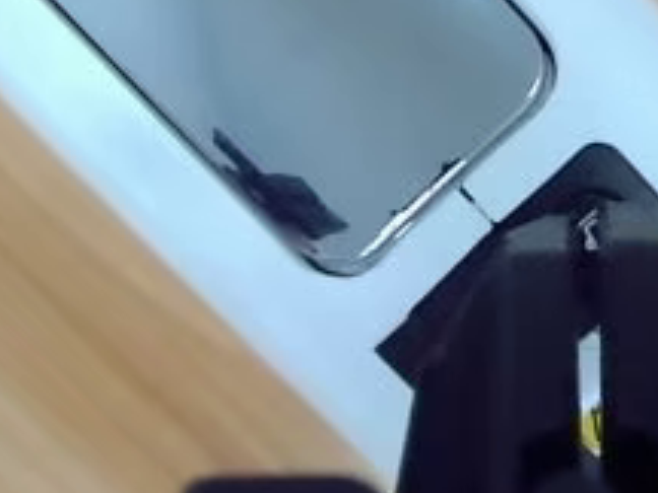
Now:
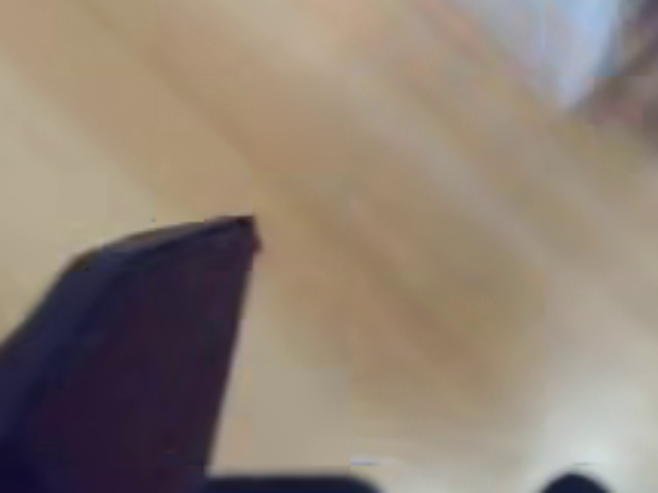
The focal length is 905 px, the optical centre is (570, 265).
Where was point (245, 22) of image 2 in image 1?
[158, 292]
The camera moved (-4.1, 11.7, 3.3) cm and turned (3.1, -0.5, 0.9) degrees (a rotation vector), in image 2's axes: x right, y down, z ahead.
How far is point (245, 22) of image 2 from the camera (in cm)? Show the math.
In image 1: (158, 292)
Lens distortion: small
Corrected for the turn = (158, 292) rotated by (-3.1, 0.5, -0.9) degrees = (167, 347)
Shift in y = 347 - 22 = 325 px
Pixels from centre = 347 - 265 = 82 px
Depth = (focal length × move down - pixels from centre × move ahead) / shift = (905 × 11.7 - 82 × 3.3) / 325 = (10588.5 - 270.6) / 325 = 10317.9 / 325 = 31.7 cm
